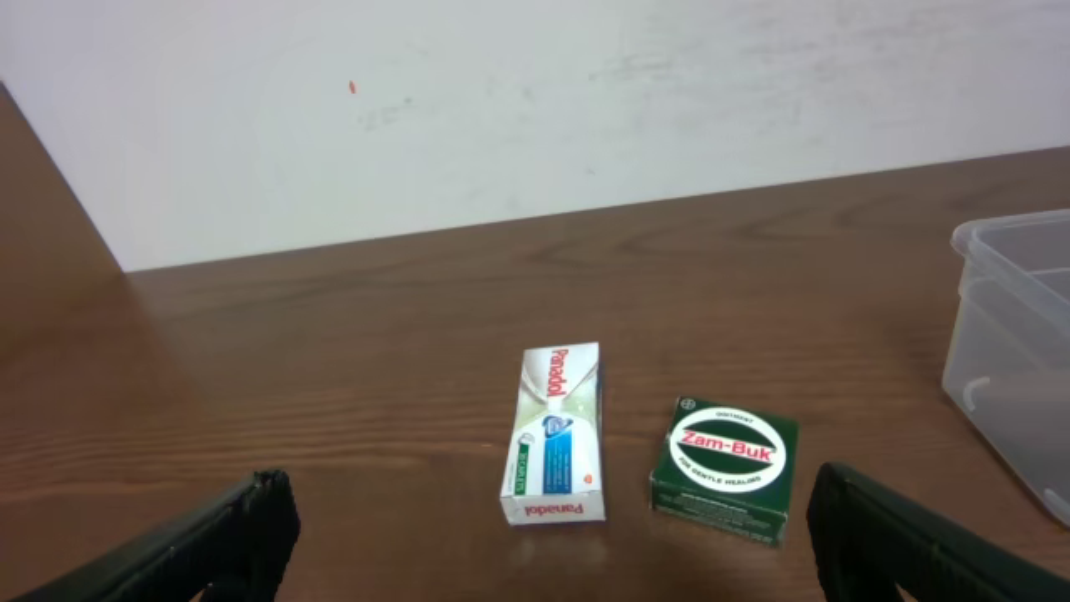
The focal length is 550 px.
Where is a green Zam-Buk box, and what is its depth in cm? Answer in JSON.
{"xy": [726, 472], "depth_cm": 26.0}
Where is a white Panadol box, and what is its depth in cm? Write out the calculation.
Location: (555, 437)
Opposite edges: (511, 435), (598, 432)
Size in pixels = sqrt((598 - 511)**2 + (435 - 432)**2) = 87 px
True size ~ 4.7 cm
Depth = focal length * true size / size in pixels = 550 * 4.7 / 87 = 29.7 cm
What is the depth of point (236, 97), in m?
0.553
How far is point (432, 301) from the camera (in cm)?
48.9
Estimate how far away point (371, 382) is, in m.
0.401
